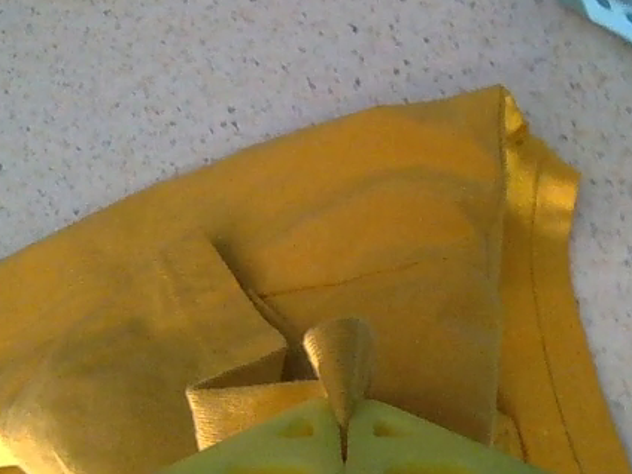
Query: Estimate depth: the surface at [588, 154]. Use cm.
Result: It's 23.4 centimeters away.
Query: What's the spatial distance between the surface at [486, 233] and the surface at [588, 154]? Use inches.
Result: They're about 2.6 inches apart.
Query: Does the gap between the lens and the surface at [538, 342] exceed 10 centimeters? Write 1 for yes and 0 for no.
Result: 1
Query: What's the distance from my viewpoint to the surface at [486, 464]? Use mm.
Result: About 70 millimeters from the camera.
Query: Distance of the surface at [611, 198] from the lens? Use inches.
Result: Roughly 8.9 inches from the viewpoint.
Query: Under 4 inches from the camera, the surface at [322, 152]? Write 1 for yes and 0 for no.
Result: 0
